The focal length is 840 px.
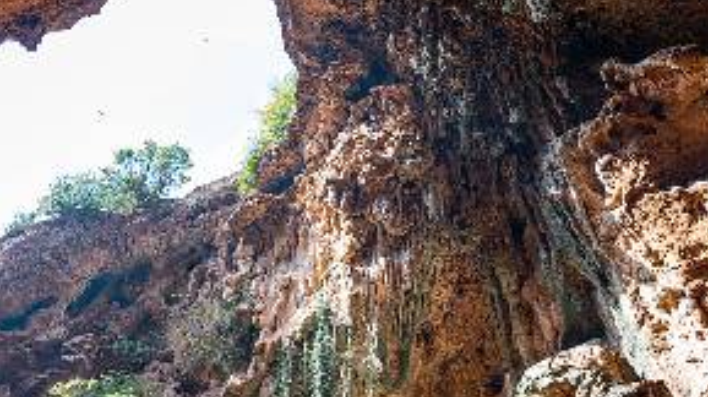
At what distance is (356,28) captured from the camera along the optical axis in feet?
60.8

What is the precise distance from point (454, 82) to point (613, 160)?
477 centimetres

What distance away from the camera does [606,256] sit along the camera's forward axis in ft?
37.6

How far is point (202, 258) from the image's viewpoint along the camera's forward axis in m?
23.7

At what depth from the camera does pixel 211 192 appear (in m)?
25.9

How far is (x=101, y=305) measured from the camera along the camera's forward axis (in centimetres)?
2433

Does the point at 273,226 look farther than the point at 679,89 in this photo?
Yes

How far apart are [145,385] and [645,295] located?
1344cm

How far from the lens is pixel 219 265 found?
2192cm

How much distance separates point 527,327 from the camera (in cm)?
1382

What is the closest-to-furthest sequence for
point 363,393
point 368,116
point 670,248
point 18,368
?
point 670,248, point 363,393, point 368,116, point 18,368

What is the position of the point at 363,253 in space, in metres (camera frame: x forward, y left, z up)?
(16.11, -0.16, -1.02)

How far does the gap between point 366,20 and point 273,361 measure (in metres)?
7.33

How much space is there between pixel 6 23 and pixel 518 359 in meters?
10.1

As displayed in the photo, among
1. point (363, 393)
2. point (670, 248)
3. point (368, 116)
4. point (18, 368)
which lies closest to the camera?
point (670, 248)

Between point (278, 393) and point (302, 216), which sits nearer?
point (278, 393)

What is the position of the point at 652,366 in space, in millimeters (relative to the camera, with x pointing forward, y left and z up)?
(10122, -3418, -1905)

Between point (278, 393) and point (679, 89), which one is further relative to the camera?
point (278, 393)

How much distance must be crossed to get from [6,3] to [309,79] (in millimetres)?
8535

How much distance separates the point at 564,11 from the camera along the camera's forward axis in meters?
11.9

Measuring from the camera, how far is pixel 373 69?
19033 mm

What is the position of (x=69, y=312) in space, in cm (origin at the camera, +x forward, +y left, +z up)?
(2442, 835, -332)

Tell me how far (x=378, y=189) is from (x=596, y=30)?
18.6 ft
